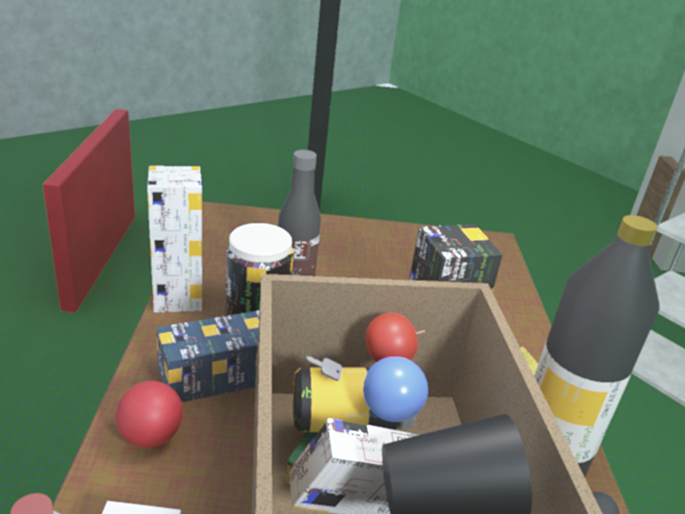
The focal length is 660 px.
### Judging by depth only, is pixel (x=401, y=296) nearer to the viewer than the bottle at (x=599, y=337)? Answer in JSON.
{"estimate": false}

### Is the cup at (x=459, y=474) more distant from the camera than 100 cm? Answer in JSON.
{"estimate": false}

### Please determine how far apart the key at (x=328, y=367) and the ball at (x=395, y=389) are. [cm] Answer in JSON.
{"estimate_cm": 9.2}

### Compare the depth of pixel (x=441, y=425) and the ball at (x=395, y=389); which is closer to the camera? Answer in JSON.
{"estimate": "ball at (x=395, y=389)"}

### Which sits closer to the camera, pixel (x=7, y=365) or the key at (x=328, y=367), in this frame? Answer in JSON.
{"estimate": "key at (x=328, y=367)"}

